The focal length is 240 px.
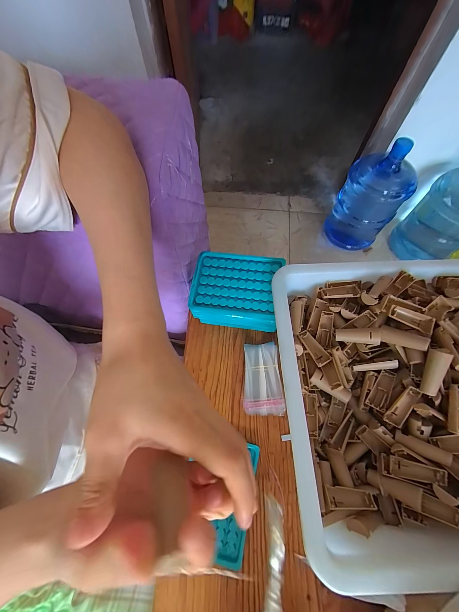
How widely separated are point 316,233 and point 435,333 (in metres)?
0.98

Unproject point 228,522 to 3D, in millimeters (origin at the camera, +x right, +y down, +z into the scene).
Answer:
(-1, 277, 304)

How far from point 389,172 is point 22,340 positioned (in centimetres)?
104.3

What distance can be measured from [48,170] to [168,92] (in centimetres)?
18.6

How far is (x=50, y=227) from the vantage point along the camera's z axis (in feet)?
0.79

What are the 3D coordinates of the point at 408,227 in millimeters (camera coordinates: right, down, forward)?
(785, -342, 1037)

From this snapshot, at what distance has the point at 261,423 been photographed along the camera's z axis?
355 millimetres

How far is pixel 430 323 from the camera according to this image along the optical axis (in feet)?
0.92

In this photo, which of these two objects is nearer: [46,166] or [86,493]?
[86,493]

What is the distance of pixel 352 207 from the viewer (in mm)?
1036

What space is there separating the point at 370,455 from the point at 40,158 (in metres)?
0.45

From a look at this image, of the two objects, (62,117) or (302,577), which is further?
(302,577)

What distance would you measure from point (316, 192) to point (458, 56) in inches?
25.61

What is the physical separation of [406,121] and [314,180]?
47.4 centimetres

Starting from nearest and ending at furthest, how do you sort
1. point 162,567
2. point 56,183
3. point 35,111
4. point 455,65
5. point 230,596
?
point 162,567
point 35,111
point 56,183
point 230,596
point 455,65

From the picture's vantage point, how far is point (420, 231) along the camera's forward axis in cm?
102.1

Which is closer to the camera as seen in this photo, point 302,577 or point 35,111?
point 35,111

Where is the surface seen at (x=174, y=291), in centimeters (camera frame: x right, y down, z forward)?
(-8.5, -2.2, 37.0)

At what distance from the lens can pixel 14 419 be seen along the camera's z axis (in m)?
0.23

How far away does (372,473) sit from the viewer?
10.66 inches

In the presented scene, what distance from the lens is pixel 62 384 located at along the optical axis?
309mm

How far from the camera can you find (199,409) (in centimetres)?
15.3

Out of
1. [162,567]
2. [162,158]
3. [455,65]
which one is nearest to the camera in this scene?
[162,567]
